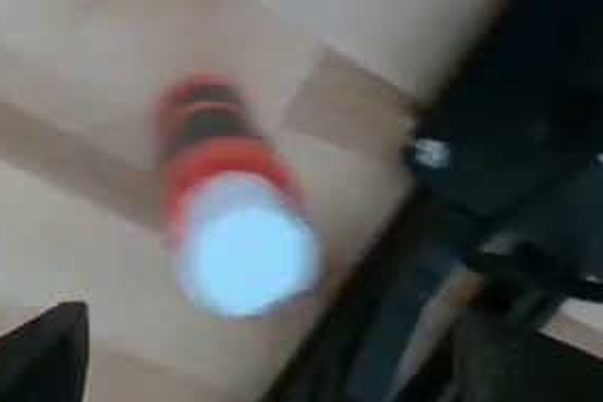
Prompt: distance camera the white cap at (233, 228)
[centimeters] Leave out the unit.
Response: 14.9

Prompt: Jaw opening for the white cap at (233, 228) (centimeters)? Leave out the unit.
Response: 2.9

